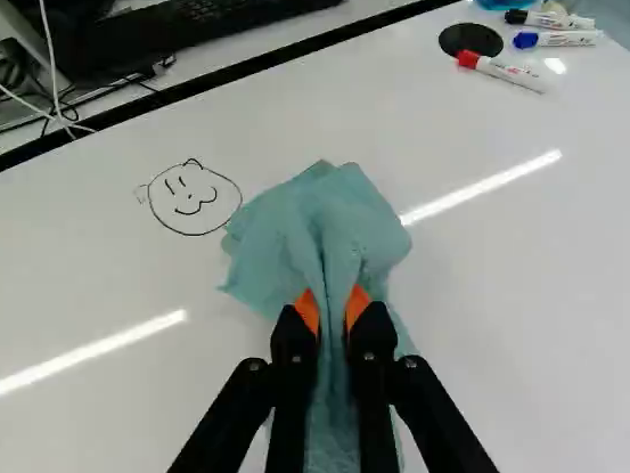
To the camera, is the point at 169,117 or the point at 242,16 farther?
the point at 242,16

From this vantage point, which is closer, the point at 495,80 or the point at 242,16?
the point at 495,80

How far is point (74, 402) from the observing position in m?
0.235

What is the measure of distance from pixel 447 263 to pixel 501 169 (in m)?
0.134

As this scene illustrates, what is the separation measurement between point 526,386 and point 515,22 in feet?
1.635

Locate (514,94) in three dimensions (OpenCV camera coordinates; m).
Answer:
(0.255, -0.182, 0.336)

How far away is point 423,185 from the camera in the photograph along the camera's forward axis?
0.294 metres

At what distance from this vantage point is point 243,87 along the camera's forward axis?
39.7 centimetres

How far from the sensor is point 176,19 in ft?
1.416

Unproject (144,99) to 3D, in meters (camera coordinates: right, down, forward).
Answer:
(-0.241, -0.193, 0.407)

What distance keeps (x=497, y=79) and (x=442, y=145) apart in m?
0.141

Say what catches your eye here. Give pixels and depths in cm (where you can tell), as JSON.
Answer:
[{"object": "towel", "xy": [319, 225]}, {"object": "black disc", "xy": [471, 41], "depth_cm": 38.6}, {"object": "keyboard", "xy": [210, 17], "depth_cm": 42.6}]

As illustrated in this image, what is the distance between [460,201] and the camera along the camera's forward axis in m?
0.280

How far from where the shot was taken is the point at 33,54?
359mm

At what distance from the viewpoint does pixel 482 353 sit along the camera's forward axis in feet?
0.705

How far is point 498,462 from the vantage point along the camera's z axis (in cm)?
18.2

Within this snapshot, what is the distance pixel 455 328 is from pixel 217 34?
52.5 centimetres

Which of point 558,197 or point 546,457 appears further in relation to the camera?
point 558,197
